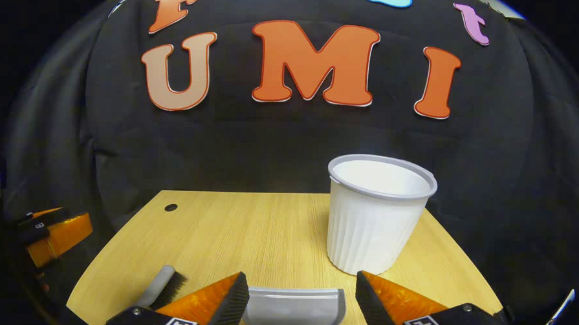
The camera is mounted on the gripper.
The camera sees the point at <270, 73> at a depth of 0.450 m.
Ranking the point at <327, 57> and the point at <320, 173> by depth, the farther comes out as the point at <320, 173>.
Seen from the camera, the point at <334, 131> lies at a depth of 0.504 m.
The estimated depth of the point at <385, 76> from the camera is 0.426 m.
Seen from the camera, the point at <213, 50> lies at a depth of 0.420 m.
Relative to the camera, the point at <271, 88> sits at a depth of 0.467 m.
The point at <271, 88> and the point at <334, 131> sit about 0.187 m from each other.
